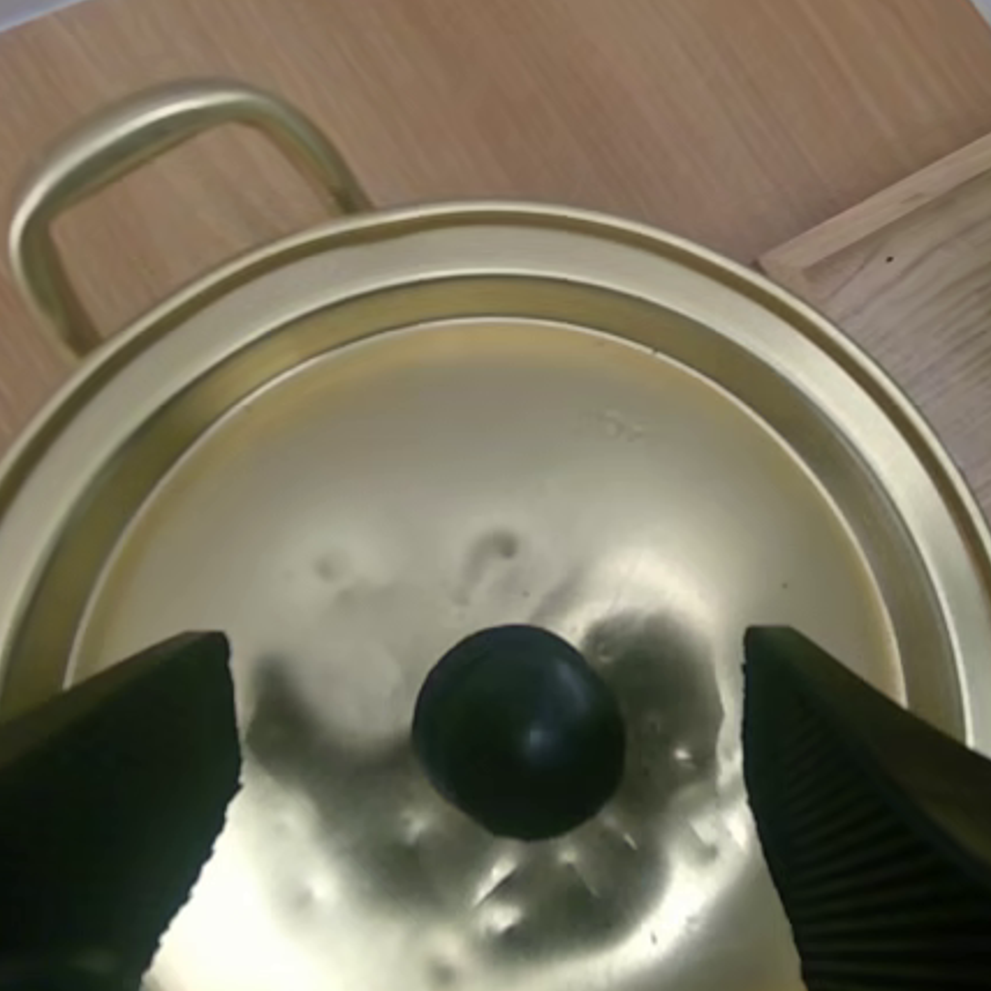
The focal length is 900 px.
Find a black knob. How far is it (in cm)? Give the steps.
Location: (515, 732)
Edges: (451, 802), (589, 665)
Apparent span = sqrt((589 - 451)^2 + (802 - 665)^2) = 194 px
True span ≈ 2.6 cm
Depth = focal length * true span / apparent span = 900 * 2.6 / 194 = 12.1 cm
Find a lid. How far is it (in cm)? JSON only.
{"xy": [522, 464], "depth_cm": 15.0}
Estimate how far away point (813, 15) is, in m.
0.266
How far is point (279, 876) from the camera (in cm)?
13.0
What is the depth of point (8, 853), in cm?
7.3
